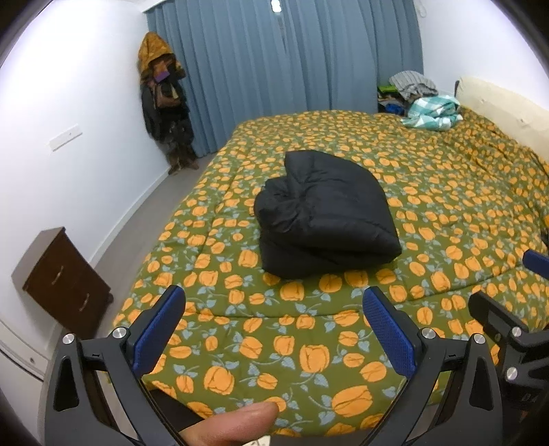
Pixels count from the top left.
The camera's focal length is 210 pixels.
ok so the spot at <115, 101> and the spot at <184, 178>, which one is further away from the camera in this shot
Answer in JSON.
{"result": "spot at <184, 178>"}
So how far is the spot at <409, 206> from the spot at <184, 178>, in centimeters? Answer in JSON.
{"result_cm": 227.3}
Work out which of the spot at <379, 350> and the spot at <277, 57> is closer to the camera. Answer in JSON.
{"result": "spot at <379, 350>"}
Distance between the spot at <251, 353> and the spot at <115, 101> please
I need it in centimeters. Answer in JSON.
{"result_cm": 234.4}
dist the spot at <379, 350> to the spot at <277, 57>, in centimeters? Answer in JSON.
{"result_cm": 256.1}
What is the depth value of the spot at <98, 277>, in centimeters? Answer in JSON.
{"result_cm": 90.0}
How much farther away does the spot at <409, 206> sit than the spot at <251, 353>, in centimeters? Answer in JSON.
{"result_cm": 22.6}
